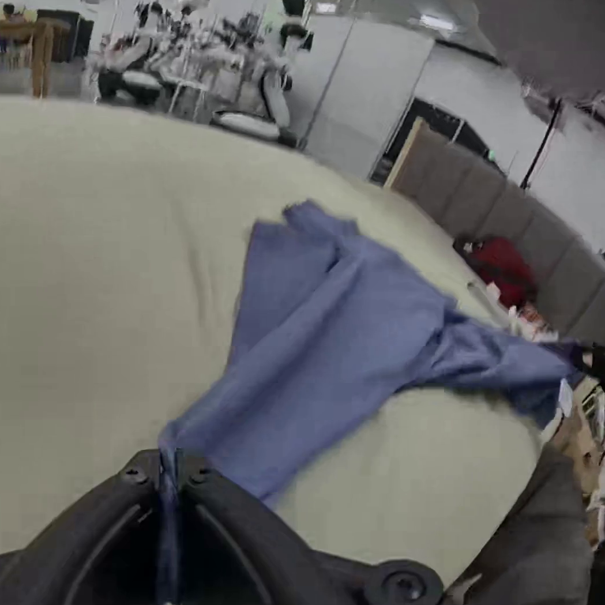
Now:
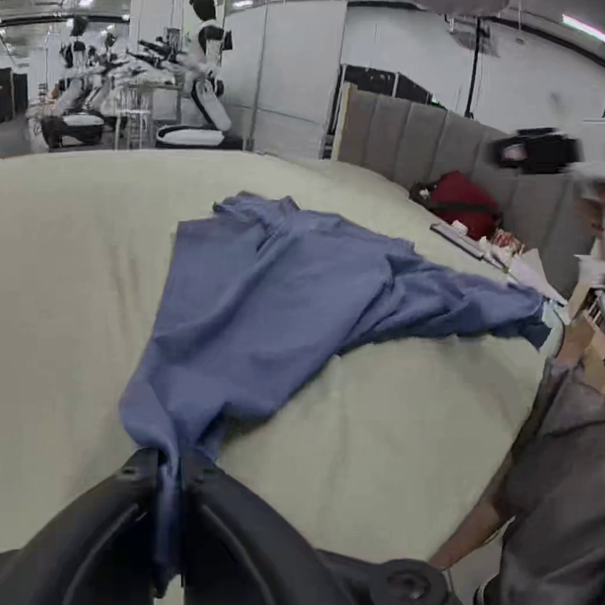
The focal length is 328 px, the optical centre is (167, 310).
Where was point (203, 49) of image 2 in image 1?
[282, 44]
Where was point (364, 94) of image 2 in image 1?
[434, 135]
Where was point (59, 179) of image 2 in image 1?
[124, 138]
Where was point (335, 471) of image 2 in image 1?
[370, 510]
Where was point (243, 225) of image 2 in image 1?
[315, 240]
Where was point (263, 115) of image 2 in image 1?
[323, 121]
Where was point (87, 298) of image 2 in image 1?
[159, 280]
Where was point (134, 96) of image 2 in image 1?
[198, 68]
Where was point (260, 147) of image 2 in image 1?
[313, 151]
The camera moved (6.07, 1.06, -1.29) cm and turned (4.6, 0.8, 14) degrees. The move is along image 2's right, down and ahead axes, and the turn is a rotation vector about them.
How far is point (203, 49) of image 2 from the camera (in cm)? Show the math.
In image 1: (282, 44)
Lens distortion: too large to triangulate
Depth by eye ≈ 195.9 cm
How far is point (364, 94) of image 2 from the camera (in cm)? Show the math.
In image 1: (434, 135)
Lens distortion: too large to triangulate
Depth by eye ≈ 101.2 cm
